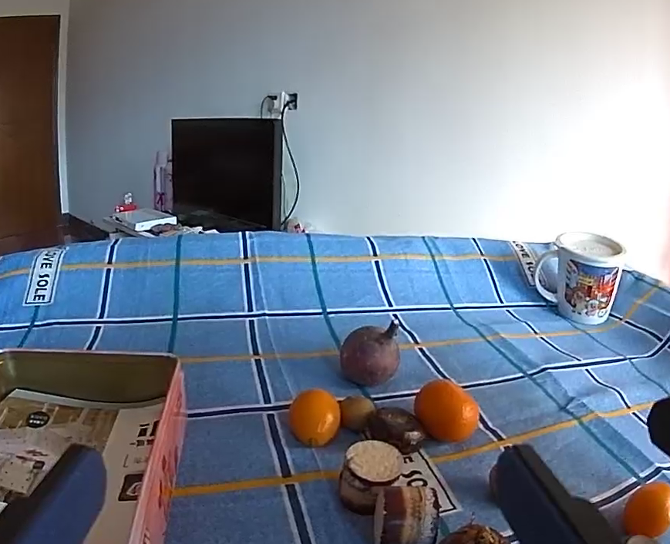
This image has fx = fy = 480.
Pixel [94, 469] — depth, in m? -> roughly 0.090 m
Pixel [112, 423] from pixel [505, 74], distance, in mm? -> roughly 1367 mm
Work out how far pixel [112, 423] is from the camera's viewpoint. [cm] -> roughly 28.9 cm
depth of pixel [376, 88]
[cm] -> roughly 157.6 cm
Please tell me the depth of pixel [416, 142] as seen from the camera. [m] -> roughly 1.519 m
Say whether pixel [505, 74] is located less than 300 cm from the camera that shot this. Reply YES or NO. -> YES
